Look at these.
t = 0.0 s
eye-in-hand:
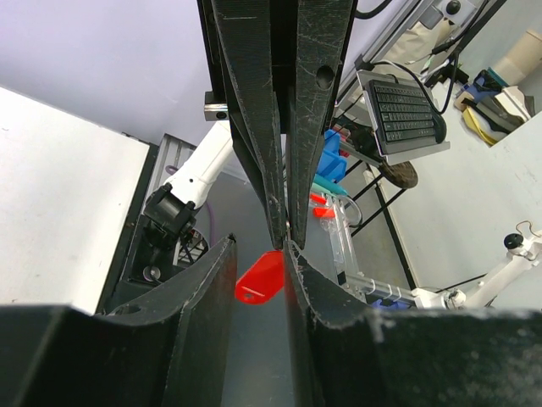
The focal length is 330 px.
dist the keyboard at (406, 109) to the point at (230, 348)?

~61.0 cm

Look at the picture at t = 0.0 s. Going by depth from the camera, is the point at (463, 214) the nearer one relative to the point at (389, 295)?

no

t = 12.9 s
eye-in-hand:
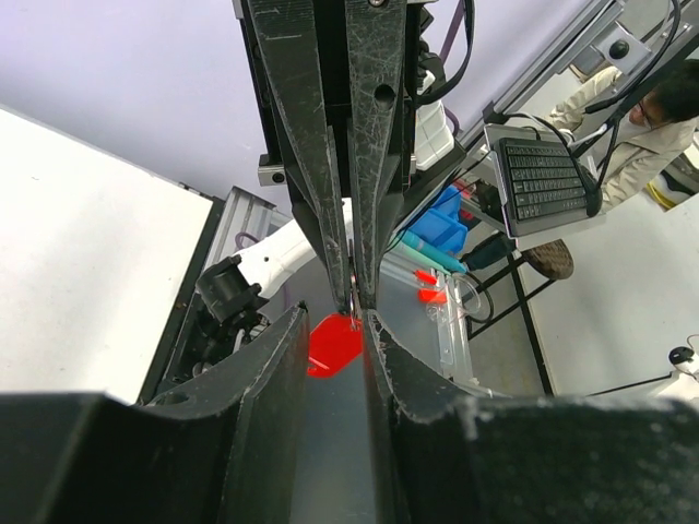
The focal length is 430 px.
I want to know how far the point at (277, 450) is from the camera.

~9.1 cm

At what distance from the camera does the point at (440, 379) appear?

~8.6 cm

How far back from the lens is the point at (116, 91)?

~69.0 cm

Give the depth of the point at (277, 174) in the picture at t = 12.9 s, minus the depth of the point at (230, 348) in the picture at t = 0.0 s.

-37.6 cm

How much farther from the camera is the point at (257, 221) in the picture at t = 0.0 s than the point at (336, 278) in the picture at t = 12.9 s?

66.8 cm

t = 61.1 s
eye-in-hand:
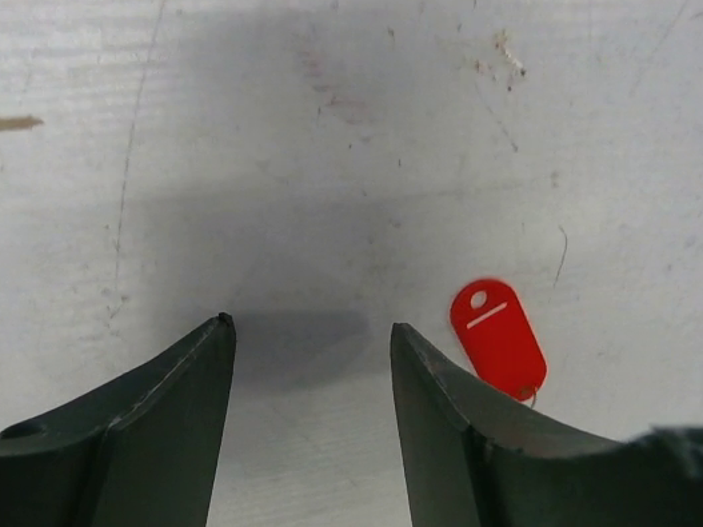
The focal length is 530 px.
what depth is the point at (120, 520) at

~7.3 cm

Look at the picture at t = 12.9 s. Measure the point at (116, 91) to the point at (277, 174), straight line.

~62.9 cm

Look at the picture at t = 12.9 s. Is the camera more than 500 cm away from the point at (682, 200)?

no

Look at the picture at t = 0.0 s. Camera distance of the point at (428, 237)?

~243.9 cm

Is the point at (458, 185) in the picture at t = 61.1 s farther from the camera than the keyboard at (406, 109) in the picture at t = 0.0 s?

no

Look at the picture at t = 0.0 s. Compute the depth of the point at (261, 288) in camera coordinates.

~18.3 cm

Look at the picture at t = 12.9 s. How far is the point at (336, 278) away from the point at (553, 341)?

~262.2 cm

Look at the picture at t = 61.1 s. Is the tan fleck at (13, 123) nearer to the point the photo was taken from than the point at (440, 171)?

yes

